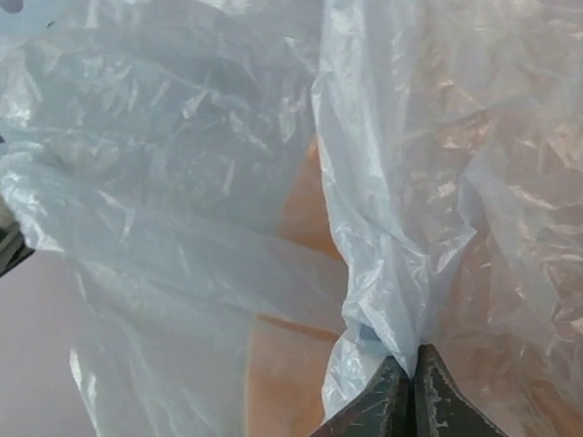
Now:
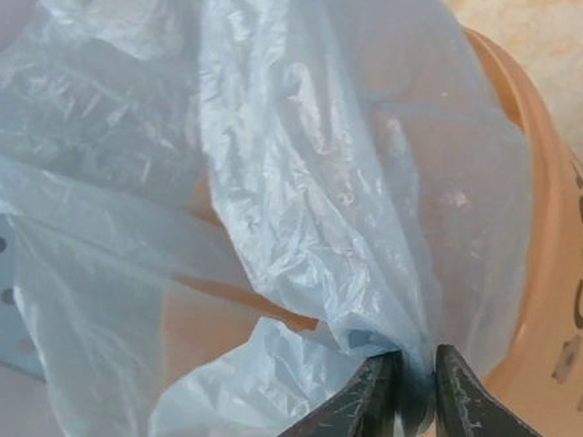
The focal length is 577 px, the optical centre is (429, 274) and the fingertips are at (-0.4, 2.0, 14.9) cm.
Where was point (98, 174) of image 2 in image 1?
[169, 183]
